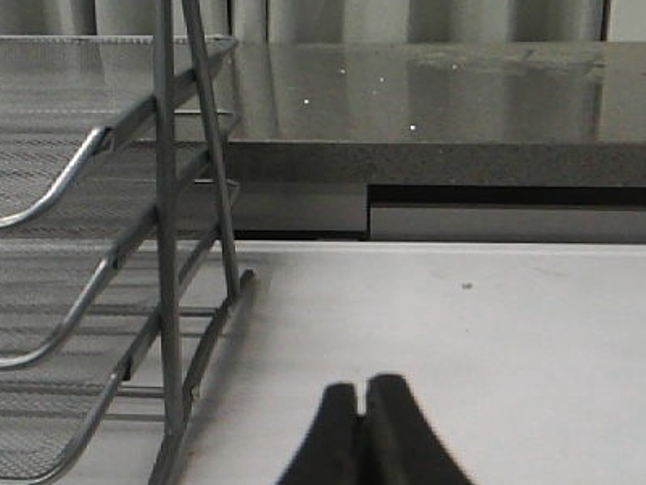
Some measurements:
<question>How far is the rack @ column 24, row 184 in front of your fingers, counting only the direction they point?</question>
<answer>250 millimeters</answer>
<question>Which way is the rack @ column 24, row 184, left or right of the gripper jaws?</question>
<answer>left</answer>
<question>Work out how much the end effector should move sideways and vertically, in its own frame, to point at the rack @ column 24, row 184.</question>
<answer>157 millimeters left and 41 millimeters down</answer>
